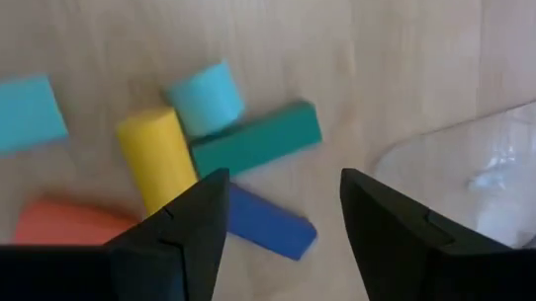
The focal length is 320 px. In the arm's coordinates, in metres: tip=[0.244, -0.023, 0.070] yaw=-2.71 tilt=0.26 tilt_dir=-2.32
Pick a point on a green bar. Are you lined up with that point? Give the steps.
Green bar: pixel (258, 138)
Going straight down, the gripper lands at: (244, 124)
Error right in the image ≈ 0.007 m
Error up in the image ≈ -0.009 m
Image right, in the arm's axes = (cos(yaw), sin(yaw)) = (cos(-2.71), sin(-2.71)) = (-0.908, -0.418)
Image up, in the arm's axes = (-sin(yaw), cos(yaw)) = (0.418, -0.908)
Move = error right · image right + error up · image up = 0.007 · (-0.908, -0.418) + (-0.009) · (0.418, -0.908) = (-0.010, 0.005) m
New position = tip + move = (0.244, -0.023) + (-0.010, 0.005) = (0.234, -0.018) m
Length of the move = √((-0.010)² + 0.005²) = 0.011 m
Lined up (within 0.02 m)? 0.011 < 0.02, so yes
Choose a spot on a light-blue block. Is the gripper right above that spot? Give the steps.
Light-blue block: pixel (9, 113)
Going straight down, the gripper lands at: (244, 124)
Error right in the image ≈ -0.106 m
Error up in the image ≈ 0.015 m
Image right, in the arm's axes = (cos(yaw), sin(yaw)) = (cos(-2.71), sin(-2.71)) = (-0.908, -0.418)
Image up, in the arm's axes = (-sin(yaw), cos(yaw)) = (0.418, -0.908)
Move = error right · image right + error up · image up = -0.106 · (-0.908, -0.418) + 0.015 · (0.418, -0.908) = (0.103, 0.031) m
New position = tip + move = (0.244, -0.023) + (0.103, 0.031) = (0.347, 0.008) m
Length of the move = √(0.103² + 0.031²) = 0.108 m
Lined up (within 0.02 m)? 0.108 ≥ 0.02, so no
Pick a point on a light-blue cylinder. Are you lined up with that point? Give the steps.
Light-blue cylinder: pixel (206, 97)
Going straight down, the gripper lands at: (244, 124)
Error right in the image ≈ -0.021 m
Error up in the image ≈ 0.017 m
Image right, in the arm's axes = (cos(yaw), sin(yaw)) = (cos(-2.71), sin(-2.71)) = (-0.908, -0.418)
Image up, in the arm's axes = (-sin(yaw), cos(yaw)) = (0.418, -0.908)
Move = error right · image right + error up · image up = -0.021 · (-0.908, -0.418) + 0.017 · (0.418, -0.908) = (0.026, -0.007) m
New position = tip + move = (0.244, -0.023) + (0.026, -0.007) = (0.270, -0.030) m
Length of the move = √(0.026² + (-0.007)²) = 0.027 m
Lined up (within 0.02 m)? 0.027 ≥ 0.02, so no
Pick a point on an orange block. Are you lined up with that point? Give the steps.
Orange block: pixel (66, 222)
Going straight down, the gripper lands at: (244, 124)
Error right in the image ≈ -0.091 m
Error up in the image ≈ -0.041 m
Image right, in the arm's axes = (cos(yaw), sin(yaw)) = (cos(-2.71), sin(-2.71)) = (-0.908, -0.418)
Image up, in the arm's axes = (-sin(yaw), cos(yaw)) = (0.418, -0.908)
Move = error right · image right + error up · image up = -0.091 · (-0.908, -0.418) + (-0.041) · (0.418, -0.908) = (0.065, 0.075) m
New position = tip + move = (0.244, -0.023) + (0.065, 0.075) = (0.309, 0.052) m
Length of the move = √(0.065² + 0.075²) = 0.099 m
Lined up (within 0.02 m)? 0.099 ≥ 0.02, so no
